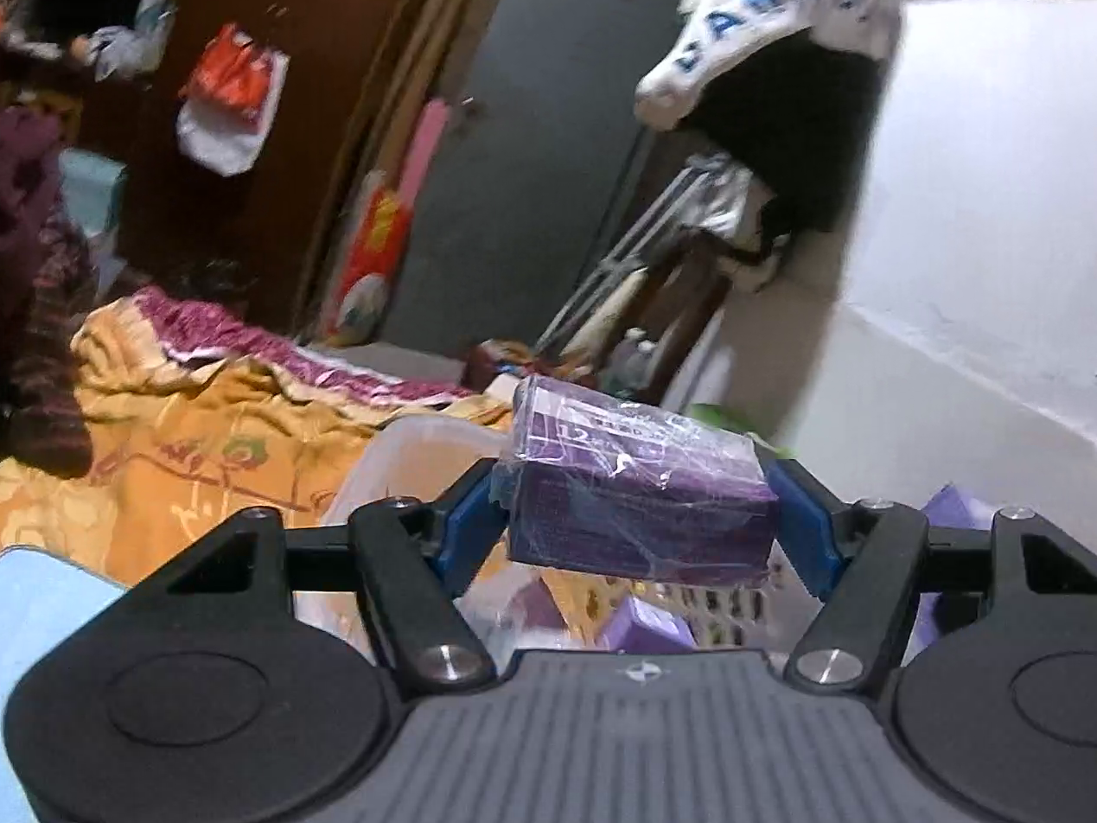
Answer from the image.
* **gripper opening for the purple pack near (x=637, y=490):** 5.6 cm
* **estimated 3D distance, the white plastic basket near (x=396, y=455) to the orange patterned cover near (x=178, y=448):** 61.5 cm
